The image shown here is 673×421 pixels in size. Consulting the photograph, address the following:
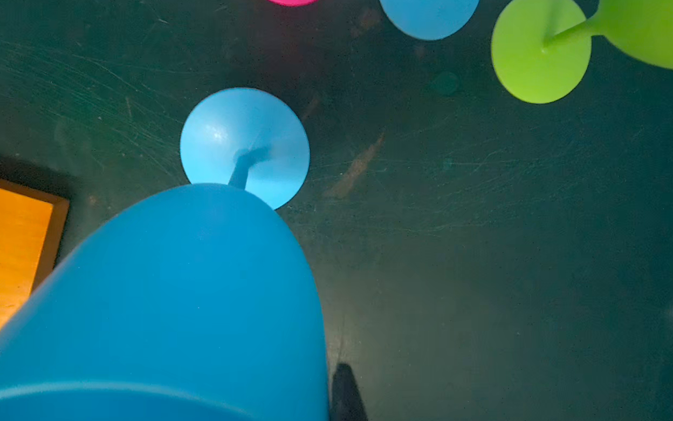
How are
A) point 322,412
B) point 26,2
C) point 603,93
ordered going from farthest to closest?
point 603,93 > point 26,2 > point 322,412

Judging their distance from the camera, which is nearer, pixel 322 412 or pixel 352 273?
pixel 322 412

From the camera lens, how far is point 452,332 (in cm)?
28.7

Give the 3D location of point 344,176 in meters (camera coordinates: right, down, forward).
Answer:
(0.005, -0.024, 0.258)

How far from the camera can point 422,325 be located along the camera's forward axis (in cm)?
28.3

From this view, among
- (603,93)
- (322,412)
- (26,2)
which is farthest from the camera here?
(603,93)

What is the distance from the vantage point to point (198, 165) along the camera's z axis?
231 mm

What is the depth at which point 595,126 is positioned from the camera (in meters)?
0.275

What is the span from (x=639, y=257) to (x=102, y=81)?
41.2cm

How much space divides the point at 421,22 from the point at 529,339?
237 millimetres

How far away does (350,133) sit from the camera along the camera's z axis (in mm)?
253

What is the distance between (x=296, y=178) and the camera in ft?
0.798

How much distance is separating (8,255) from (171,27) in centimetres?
16.9

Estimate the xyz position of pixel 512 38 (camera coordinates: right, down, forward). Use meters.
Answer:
(0.124, -0.115, 0.254)

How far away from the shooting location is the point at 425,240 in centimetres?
27.3

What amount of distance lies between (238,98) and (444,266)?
0.608 ft

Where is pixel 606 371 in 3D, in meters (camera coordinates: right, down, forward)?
(0.214, 0.118, 0.310)

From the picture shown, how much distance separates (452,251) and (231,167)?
6.66 inches

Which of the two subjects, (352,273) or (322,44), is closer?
(322,44)

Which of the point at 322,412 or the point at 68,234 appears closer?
the point at 322,412

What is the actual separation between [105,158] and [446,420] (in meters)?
0.308

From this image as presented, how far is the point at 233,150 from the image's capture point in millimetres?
225

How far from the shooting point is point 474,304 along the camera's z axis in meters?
0.286
